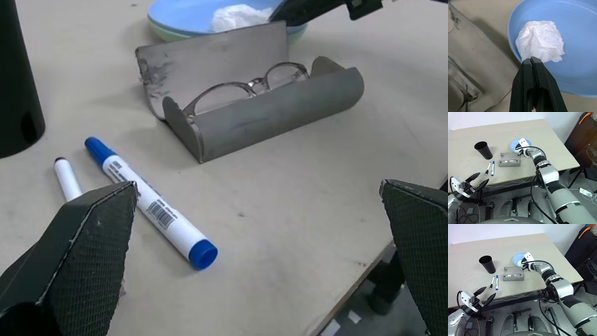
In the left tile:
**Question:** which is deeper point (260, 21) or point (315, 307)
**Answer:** point (260, 21)

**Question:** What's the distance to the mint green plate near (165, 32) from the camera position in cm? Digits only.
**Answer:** 37.1

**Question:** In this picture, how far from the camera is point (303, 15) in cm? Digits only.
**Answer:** 33.7

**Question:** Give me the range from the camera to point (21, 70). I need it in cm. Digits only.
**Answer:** 22.6

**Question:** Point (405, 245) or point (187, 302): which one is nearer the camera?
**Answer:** point (405, 245)

